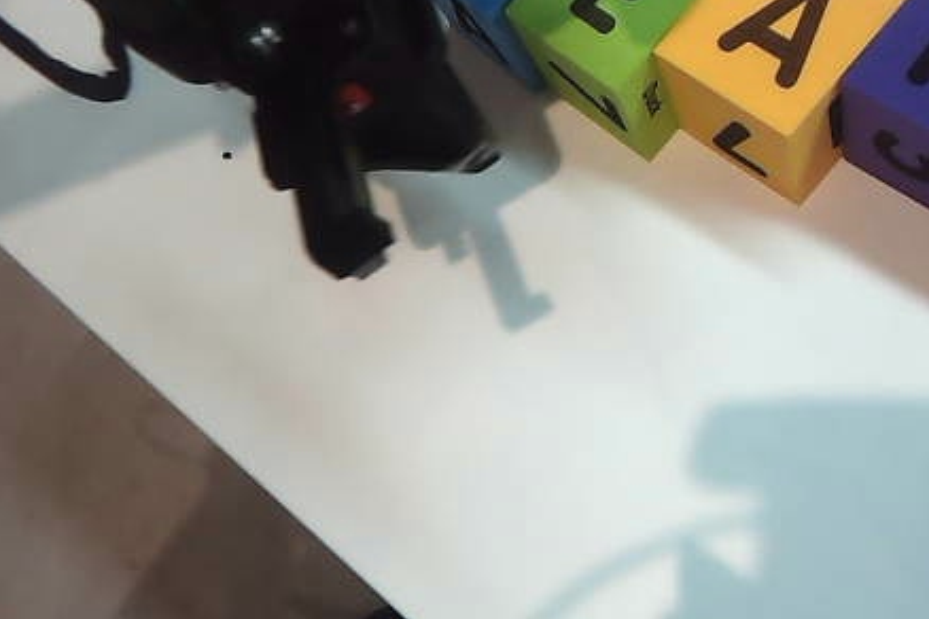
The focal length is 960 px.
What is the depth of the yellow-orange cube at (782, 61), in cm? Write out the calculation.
Real span: about 5.0 cm
Edge pixels: (686, 13), (838, 89)
Span in pixels = sqrt((838 - 686)^2 + (89 - 13)^2) = 170 px
Depth = focal length * real span / span in pixels = 960 * 5.0 / 170 = 28.2 cm
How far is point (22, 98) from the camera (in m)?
0.445
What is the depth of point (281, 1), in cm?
21.5
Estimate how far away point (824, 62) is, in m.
0.266
